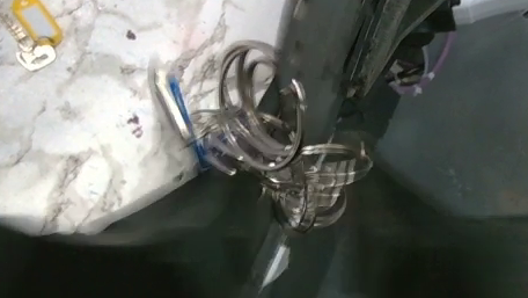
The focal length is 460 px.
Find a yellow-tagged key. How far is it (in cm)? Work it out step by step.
Pixel: (34, 16)
Opposite edges: (25, 29), (48, 12)
Span in pixels = sqrt((48 - 25)**2 + (29 - 12)**2) = 29 px
Real span ~ 2.3 cm
Depth = focal length * real span / span in pixels = 460 * 2.3 / 29 = 36.5 cm
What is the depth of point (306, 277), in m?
0.464
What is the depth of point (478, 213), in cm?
7.9
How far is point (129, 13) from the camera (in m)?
0.423
